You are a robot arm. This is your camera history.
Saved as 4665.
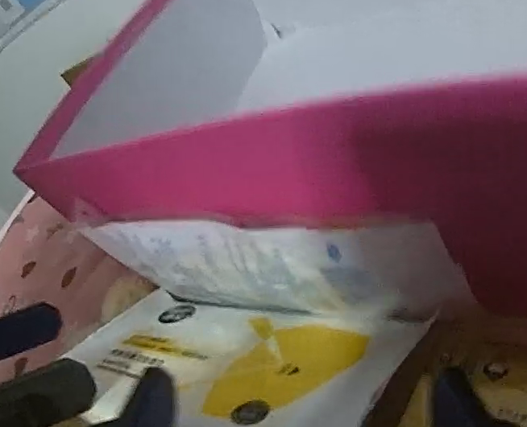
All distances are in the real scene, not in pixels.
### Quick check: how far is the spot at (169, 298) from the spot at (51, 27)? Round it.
A straight line from the spot at (169, 298) to the spot at (51, 27) would be 0.52 meters long.

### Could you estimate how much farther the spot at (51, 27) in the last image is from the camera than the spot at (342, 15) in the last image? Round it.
The depth gap between the spot at (342, 15) in the last image and the farther spot at (51, 27) in the last image is 0.22 meters.

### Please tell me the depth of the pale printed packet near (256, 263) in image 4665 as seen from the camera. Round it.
Measured from the camera, the pale printed packet near (256, 263) in image 4665 is 0.15 meters away.

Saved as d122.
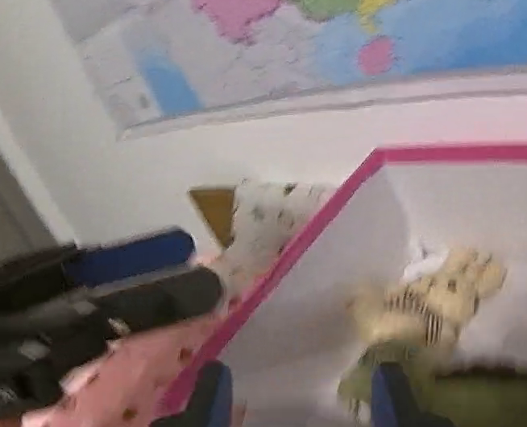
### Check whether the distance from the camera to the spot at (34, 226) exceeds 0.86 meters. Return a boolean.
True

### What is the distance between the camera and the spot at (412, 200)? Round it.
Seen from the camera, the spot at (412, 200) lies at a depth of 0.37 meters.

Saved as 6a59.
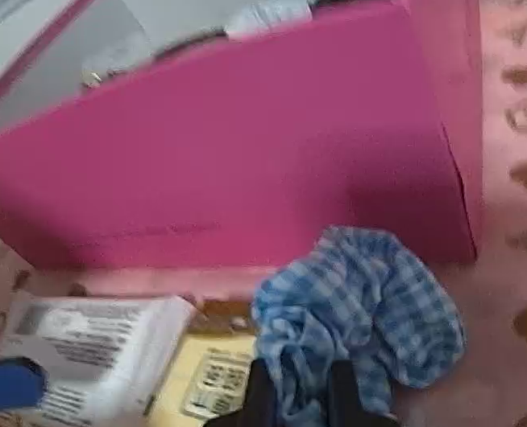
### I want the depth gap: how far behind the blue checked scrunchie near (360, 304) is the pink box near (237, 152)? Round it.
The distance from the camera to the pink box near (237, 152) exceeds that to the blue checked scrunchie near (360, 304) by 0.03 meters.

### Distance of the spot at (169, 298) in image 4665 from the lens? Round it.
From the lens, the spot at (169, 298) in image 4665 is about 0.21 meters away.

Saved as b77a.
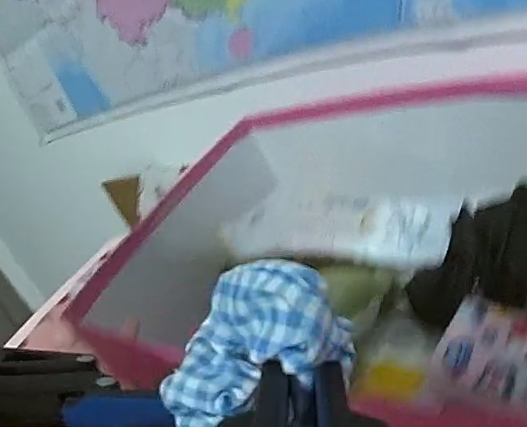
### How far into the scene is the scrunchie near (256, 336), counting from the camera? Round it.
From the viewpoint of this photo, the scrunchie near (256, 336) is 0.12 meters away.

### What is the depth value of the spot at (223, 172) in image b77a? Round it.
The spot at (223, 172) in image b77a appears at a camera distance of 0.42 meters.

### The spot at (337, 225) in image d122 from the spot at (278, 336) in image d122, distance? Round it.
The spot at (278, 336) in image d122 lies at a distance from the spot at (337, 225) in image d122 of about 0.09 meters.

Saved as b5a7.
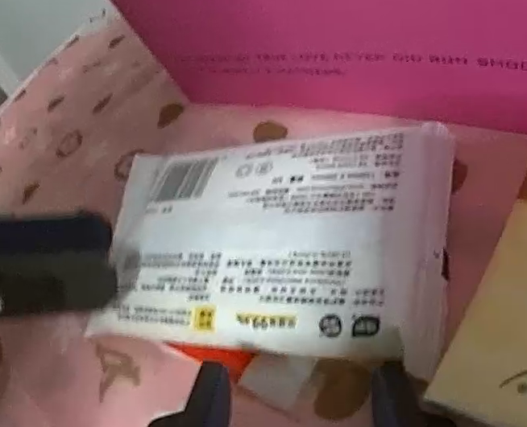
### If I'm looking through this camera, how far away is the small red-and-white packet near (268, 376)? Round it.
The distance between the camera and the small red-and-white packet near (268, 376) comes out to 0.14 meters.

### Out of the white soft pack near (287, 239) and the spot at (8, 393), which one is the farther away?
For the white soft pack near (287, 239) versus the spot at (8, 393), the deeper object is the spot at (8, 393).

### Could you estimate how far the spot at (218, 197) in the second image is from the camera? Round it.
The spot at (218, 197) in the second image sits 0.61 meters from the camera.

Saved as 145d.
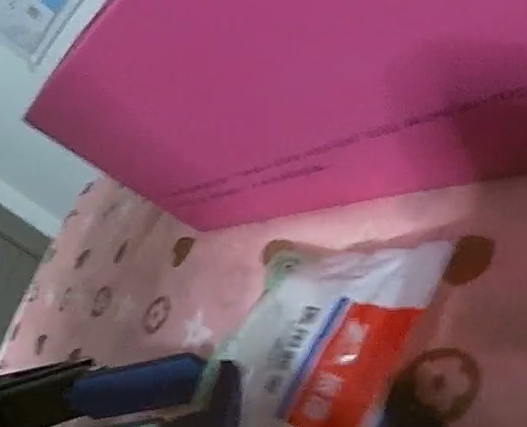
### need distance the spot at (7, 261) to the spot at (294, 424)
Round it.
The segment joining the spot at (7, 261) and the spot at (294, 424) has a length of 1.42 meters.

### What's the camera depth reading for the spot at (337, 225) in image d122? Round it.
From the lens, the spot at (337, 225) in image d122 is about 0.33 meters away.

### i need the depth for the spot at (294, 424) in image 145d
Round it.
The spot at (294, 424) in image 145d is at a depth of 0.11 meters.

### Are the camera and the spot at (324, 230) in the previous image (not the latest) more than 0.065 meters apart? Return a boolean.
True

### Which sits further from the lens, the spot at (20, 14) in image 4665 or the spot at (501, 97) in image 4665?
Of the spot at (501, 97) in image 4665 and the spot at (20, 14) in image 4665, the more distant from the viewpoint is the spot at (20, 14) in image 4665.

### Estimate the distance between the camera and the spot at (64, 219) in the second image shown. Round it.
The estimated depth of the spot at (64, 219) in the second image shown from the camera is 1.43 meters.

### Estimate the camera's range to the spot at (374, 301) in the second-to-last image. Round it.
The distance between the lens and the spot at (374, 301) in the second-to-last image is 0.12 meters.

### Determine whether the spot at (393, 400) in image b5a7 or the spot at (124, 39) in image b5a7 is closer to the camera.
Of the two, the spot at (393, 400) in image b5a7 and the spot at (124, 39) in image b5a7, the one nearest the camera is the spot at (393, 400) in image b5a7.

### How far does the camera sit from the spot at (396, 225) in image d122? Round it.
The distance from the camera to the spot at (396, 225) in image d122 is 0.38 meters.

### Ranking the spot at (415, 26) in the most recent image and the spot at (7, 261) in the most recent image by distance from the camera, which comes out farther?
Ranking the spot at (415, 26) in the most recent image and the spot at (7, 261) in the most recent image by depth, the farther comes out as the spot at (7, 261) in the most recent image.

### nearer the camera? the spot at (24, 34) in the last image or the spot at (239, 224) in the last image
Of the two, the spot at (24, 34) in the last image and the spot at (239, 224) in the last image, the one nearest the camera is the spot at (239, 224) in the last image.

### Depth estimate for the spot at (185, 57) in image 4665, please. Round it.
Along the camera's viewing axis, the spot at (185, 57) in image 4665 is 0.33 meters out.

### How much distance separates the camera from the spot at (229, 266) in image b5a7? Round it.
The range from the camera to the spot at (229, 266) in image b5a7 is 0.15 meters.

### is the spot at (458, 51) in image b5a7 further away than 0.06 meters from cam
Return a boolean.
True

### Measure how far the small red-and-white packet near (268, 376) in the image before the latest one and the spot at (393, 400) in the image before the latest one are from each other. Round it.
The distance separating the small red-and-white packet near (268, 376) in the image before the latest one and the spot at (393, 400) in the image before the latest one is roughly 0.05 meters.

